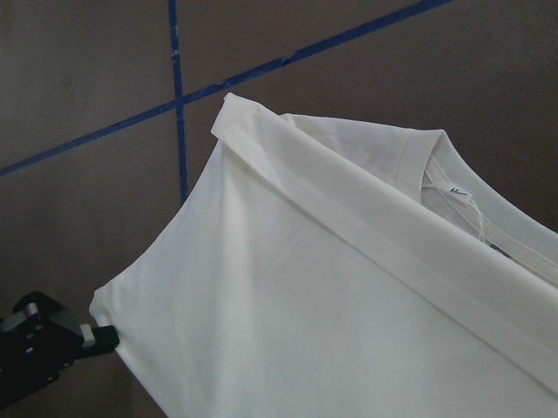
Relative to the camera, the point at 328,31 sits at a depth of 366 mm.
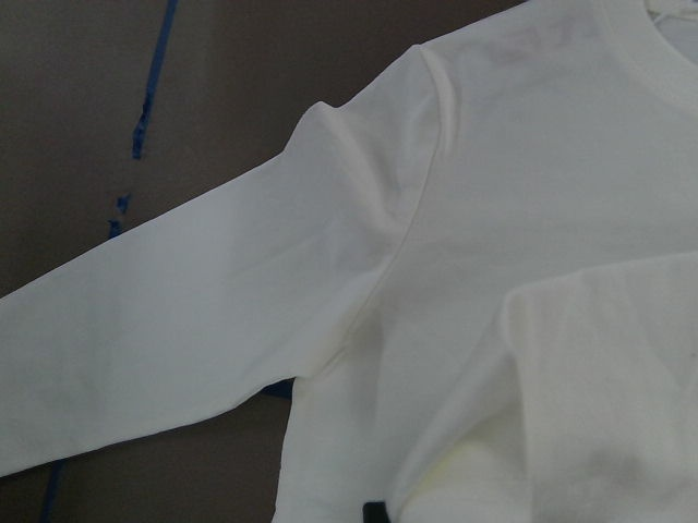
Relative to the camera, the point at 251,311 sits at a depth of 319 mm.
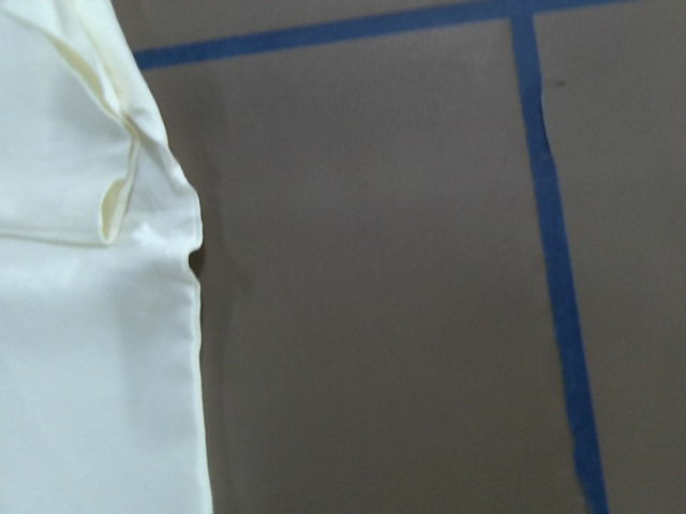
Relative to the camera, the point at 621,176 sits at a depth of 198 mm.
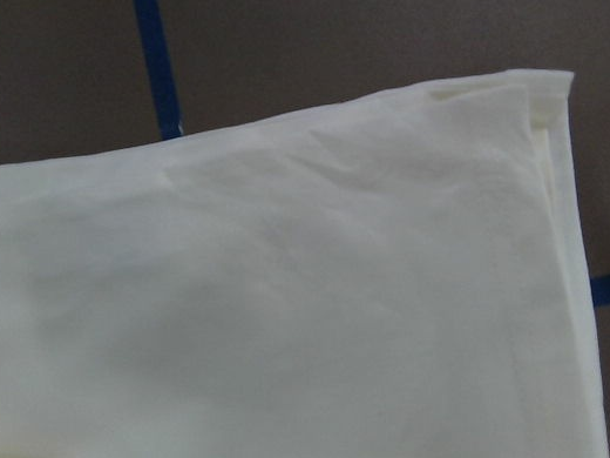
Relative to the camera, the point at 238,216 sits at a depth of 204 mm.
